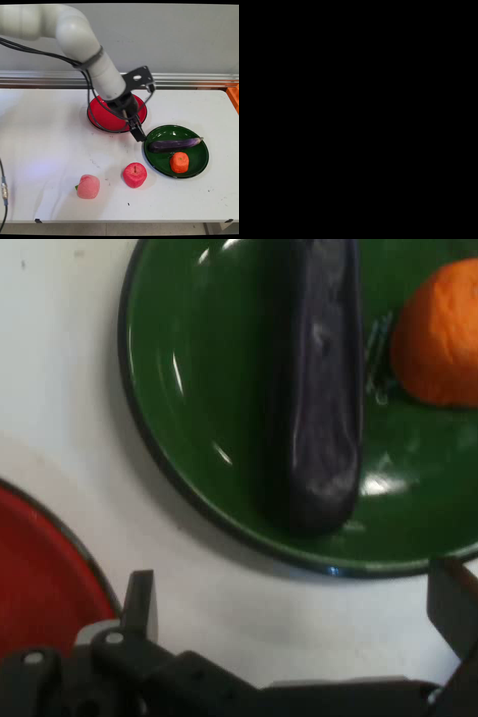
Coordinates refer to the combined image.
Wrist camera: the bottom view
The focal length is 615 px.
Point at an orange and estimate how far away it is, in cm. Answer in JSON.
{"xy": [450, 331], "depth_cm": 26.3}
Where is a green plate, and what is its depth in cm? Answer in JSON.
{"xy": [185, 387], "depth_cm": 30.1}
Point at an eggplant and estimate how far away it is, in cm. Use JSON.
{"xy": [318, 387], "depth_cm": 26.7}
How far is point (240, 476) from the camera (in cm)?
29.1
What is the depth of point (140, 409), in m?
0.274
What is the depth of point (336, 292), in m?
0.274
